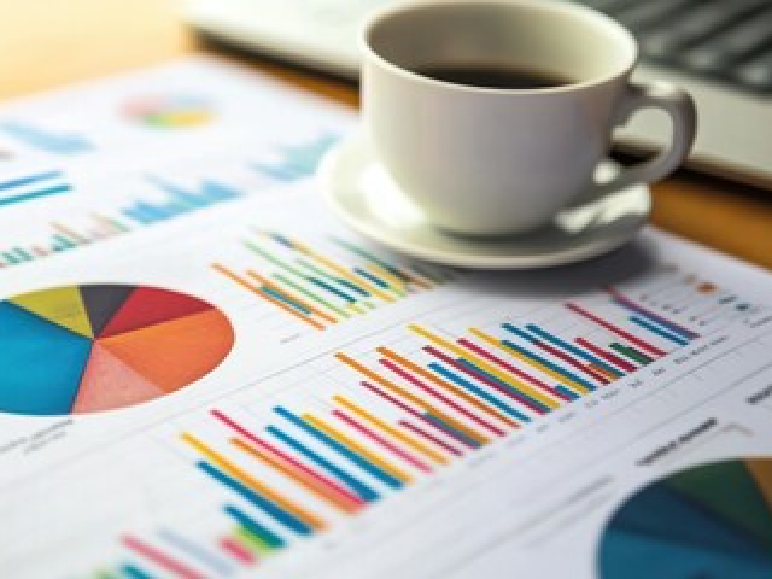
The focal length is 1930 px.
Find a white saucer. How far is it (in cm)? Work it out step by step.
Pixel: (435, 244)
Endpoints: (326, 199), (626, 242)
Span in the image = √((626 - 326)² + (242 - 199)²) = 303 px
True span ≈ 11.0 cm
Distance = focal length · true span / span in the image = 1930 · 11.0 / 303 = 70.1 cm
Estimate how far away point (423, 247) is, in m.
0.68
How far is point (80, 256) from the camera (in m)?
0.68
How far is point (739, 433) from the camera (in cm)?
59.9
